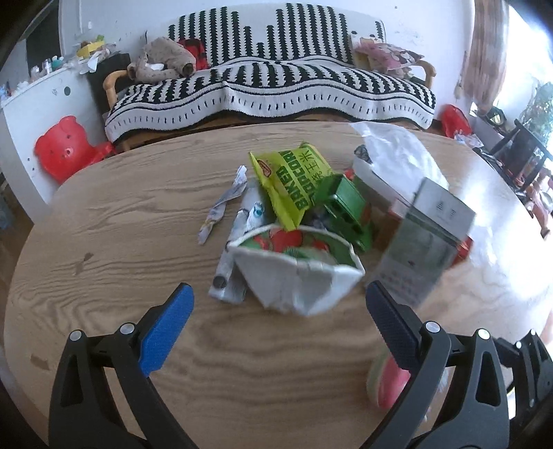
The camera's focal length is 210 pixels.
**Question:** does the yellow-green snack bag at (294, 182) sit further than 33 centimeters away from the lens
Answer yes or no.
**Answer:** no

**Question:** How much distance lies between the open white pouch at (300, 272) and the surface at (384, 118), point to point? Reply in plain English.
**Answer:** Roughly 97.6 centimeters in a straight line.

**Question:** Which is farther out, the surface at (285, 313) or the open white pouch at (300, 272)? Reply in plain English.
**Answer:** the surface at (285, 313)

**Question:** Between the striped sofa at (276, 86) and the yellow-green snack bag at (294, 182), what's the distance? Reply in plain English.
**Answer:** About 73.1 centimeters apart.

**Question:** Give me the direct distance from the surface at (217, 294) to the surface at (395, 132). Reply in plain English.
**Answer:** Estimated: 19.2 centimeters.

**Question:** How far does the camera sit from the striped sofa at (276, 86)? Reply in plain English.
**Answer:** Its depth is about 70.9 centimeters.

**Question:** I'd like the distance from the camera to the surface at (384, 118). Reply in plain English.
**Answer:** I'd say 80.4 centimeters.

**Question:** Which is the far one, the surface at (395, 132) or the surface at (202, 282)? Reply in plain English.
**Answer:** The surface at (202, 282).

